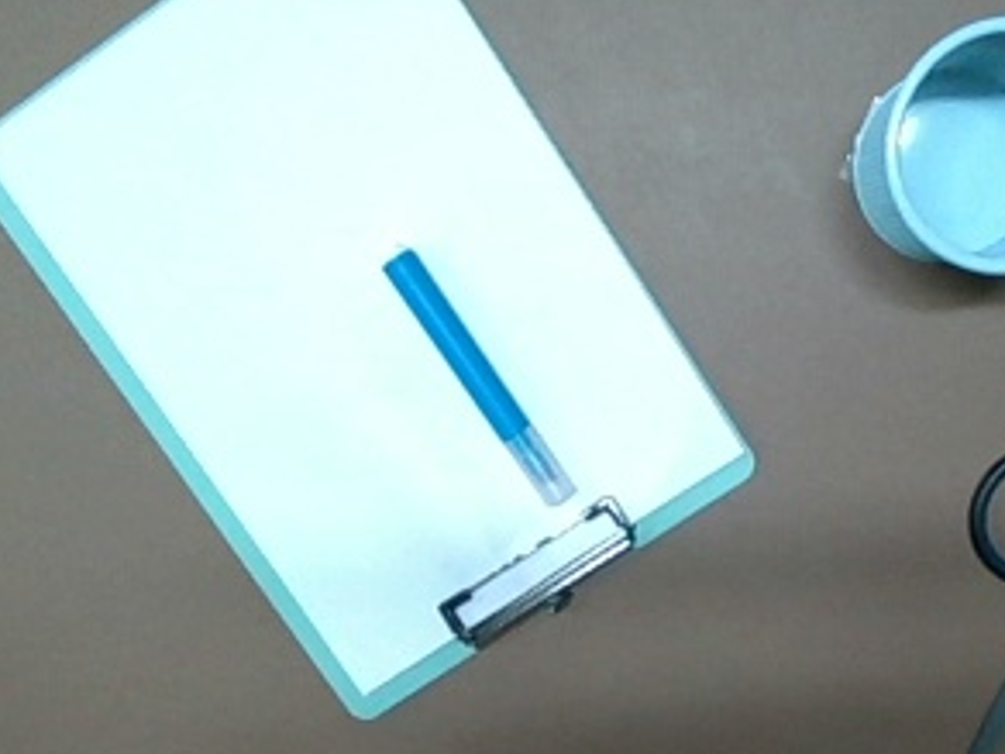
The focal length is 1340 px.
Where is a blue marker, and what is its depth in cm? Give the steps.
Pixel: (407, 266)
Endpoints: (396, 256), (562, 501)
Size in pixels = √((562 − 396)² + (501 − 256)²) = 296 px
Physical size ≈ 12.8 cm
Distance from the camera = focal length × physical size / size in pixels = 1340 × 12.8 / 296 = 57.9 cm
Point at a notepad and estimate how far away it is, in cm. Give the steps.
Pixel: (308, 118)
Endpoints: (160, 4), (525, 551)
Size in pixels = √((525 − 160)² + (551 − 4)²) = 658 px
Physical size ≈ 28.2 cm
Distance from the camera = focal length × physical size / size in pixels = 1340 × 28.2 / 658 = 57.4 cm
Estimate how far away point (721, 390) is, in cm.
59.4
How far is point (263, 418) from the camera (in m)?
0.598
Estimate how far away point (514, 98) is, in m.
0.571
